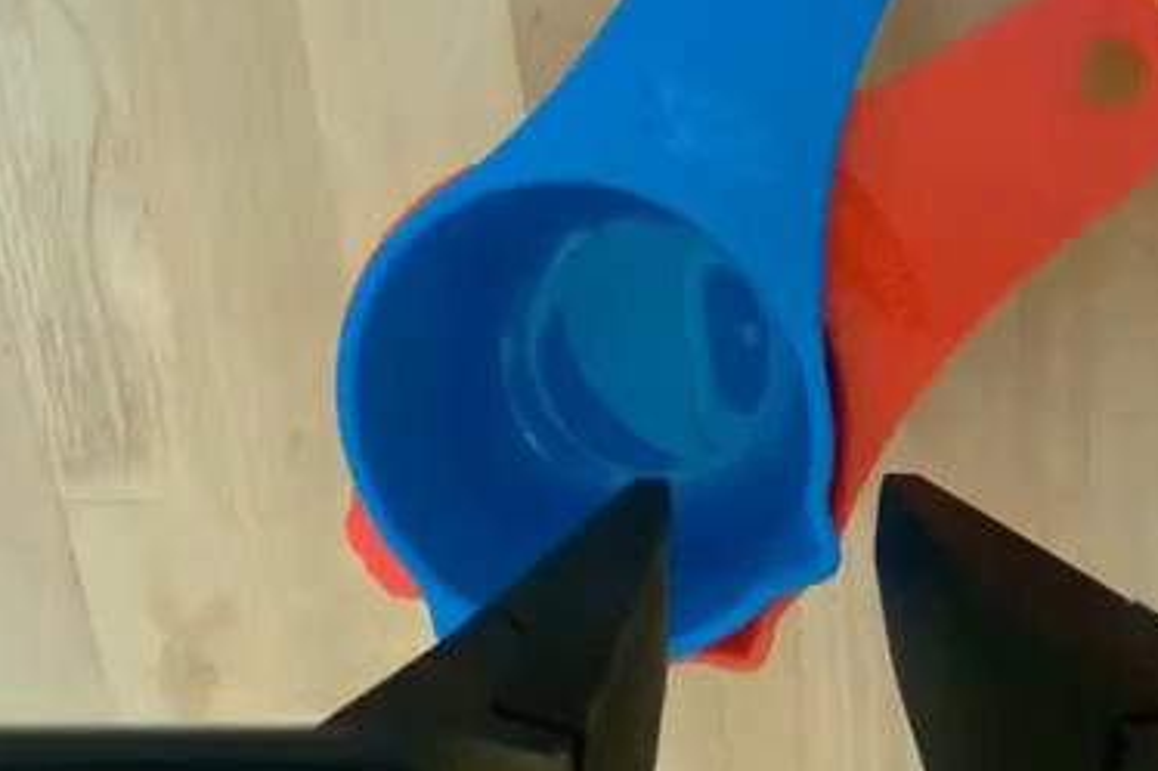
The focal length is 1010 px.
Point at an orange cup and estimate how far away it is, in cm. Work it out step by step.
Location: (989, 153)
Endpoints: (846, 127), (1016, 280)
Apparent size = √((1016 − 846)² + (280 − 127)²) = 229 px
True size ≈ 3.1 cm
Distance = focal length × true size ÷ apparent size = 1010 × 3.1 ÷ 229 = 13.7 cm
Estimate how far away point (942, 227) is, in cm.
13.4
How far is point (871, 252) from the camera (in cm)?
13.3
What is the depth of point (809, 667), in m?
0.215
